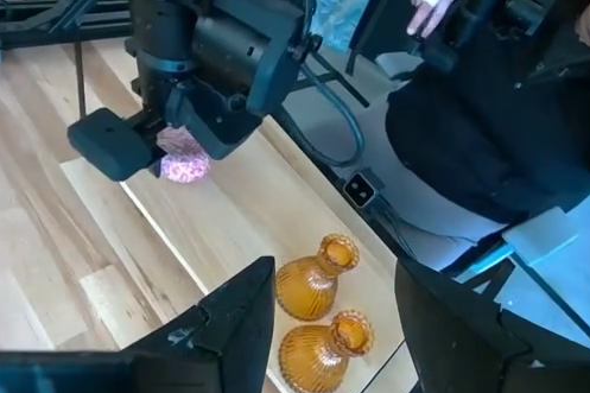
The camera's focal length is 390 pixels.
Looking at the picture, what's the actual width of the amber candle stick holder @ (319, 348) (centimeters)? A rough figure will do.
Just about 6 cm.

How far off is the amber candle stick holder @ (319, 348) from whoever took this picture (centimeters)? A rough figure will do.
35 cm from the camera.

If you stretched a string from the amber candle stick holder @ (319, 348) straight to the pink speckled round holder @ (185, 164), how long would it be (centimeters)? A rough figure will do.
Approximately 23 cm.

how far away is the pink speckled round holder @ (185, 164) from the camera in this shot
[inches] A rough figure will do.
Around 16 in.

